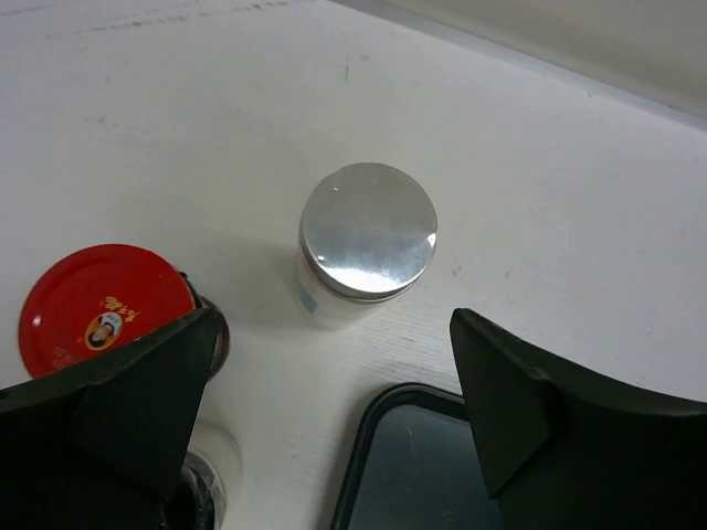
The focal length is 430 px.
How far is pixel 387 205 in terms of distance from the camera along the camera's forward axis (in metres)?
0.180

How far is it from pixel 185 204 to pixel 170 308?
0.546ft

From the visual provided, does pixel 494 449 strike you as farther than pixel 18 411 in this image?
Yes

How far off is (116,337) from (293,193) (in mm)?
193

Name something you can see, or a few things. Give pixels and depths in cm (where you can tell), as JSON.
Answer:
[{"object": "red-capped jar", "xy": [97, 308], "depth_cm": 17.0}, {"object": "glass grinder", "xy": [208, 474]}, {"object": "silver-capped white shaker", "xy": [367, 236], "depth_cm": 17.5}]

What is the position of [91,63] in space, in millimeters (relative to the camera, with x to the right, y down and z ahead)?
(-201, -164, 336)

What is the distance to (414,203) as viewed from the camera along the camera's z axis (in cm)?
18.1

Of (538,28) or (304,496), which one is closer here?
(304,496)

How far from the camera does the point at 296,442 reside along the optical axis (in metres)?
0.295

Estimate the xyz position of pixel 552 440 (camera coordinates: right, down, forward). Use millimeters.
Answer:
(37, 30, 76)

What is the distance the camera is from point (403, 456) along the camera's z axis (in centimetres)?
30.2

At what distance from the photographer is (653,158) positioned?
15.39 inches

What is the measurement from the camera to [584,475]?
0.218ft

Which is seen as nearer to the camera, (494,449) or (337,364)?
(494,449)

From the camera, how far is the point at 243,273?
31.5 cm

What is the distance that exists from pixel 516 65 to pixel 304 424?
1.193 feet

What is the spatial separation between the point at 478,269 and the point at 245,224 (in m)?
0.185

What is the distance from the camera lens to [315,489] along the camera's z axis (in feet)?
0.951
